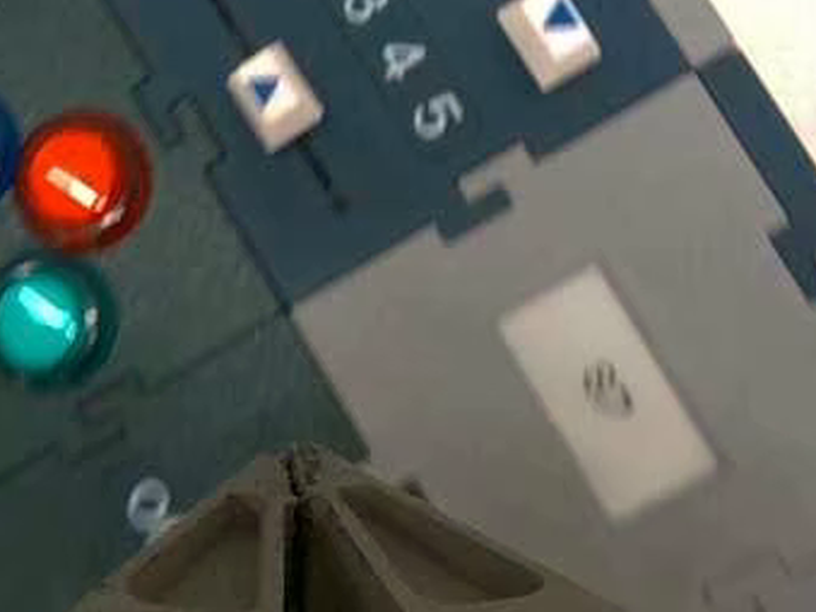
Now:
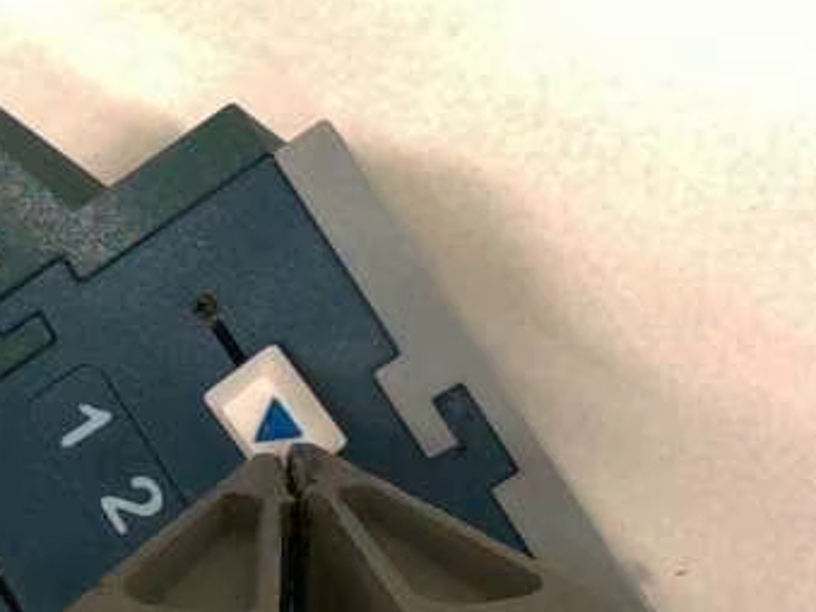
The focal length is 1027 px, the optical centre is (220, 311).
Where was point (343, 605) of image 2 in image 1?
on the gripper
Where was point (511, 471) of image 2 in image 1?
out of view
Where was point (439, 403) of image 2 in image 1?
out of view
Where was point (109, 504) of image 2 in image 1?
out of view
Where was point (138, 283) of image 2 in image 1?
out of view
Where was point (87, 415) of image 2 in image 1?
out of view
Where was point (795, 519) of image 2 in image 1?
out of view
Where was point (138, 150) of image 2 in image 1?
out of view
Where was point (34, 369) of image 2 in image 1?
out of view
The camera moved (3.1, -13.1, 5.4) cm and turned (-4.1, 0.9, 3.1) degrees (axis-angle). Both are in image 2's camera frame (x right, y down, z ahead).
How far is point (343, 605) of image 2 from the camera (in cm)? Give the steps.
Same point in image 1: it moves with the camera, so can't triangulate
Depth by eye ≈ 11.2 cm
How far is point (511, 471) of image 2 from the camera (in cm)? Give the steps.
Same point in image 1: out of view, so can't triangulate
Depth by eye ≈ 15.8 cm
